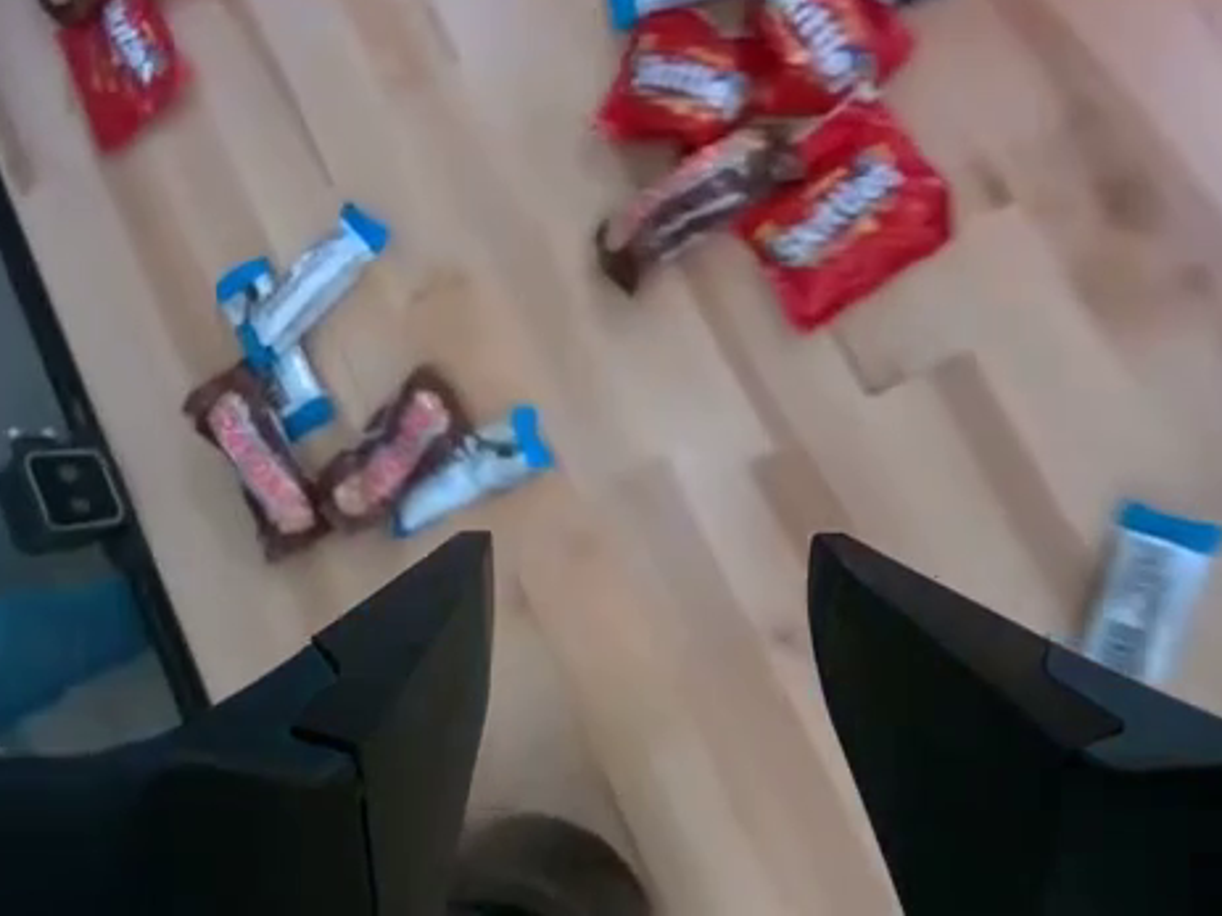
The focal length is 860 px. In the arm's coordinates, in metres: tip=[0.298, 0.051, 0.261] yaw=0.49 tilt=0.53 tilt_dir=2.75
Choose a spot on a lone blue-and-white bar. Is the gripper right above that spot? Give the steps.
Lone blue-and-white bar: pixel (1138, 587)
Going straight down, the gripper lands at: (842, 509)
Error right in the picture ~ 0.107 m
Error up in the picture ~ -0.027 m
Picture right, in the arm's axes = (cos(yaw), sin(yaw)) = (cos(0.49), sin(0.49)) = (0.882, 0.471)
Picture up, in the arm's axes = (-sin(yaw), cos(yaw)) = (-0.471, 0.882)
Move = error right * picture right + error up * picture up = 0.107 * (0.882, 0.471) + (-0.027) * (-0.471, 0.882) = (0.107, 0.027) m
Target = tip + move = (0.298, 0.051) + (0.107, 0.027) = (0.405, 0.078) m
Distance to move = sqrt(0.107**2 + 0.027**2) = 0.110 m
Lined up (within 0.02 m)? 0.110 >= 0.02, so no
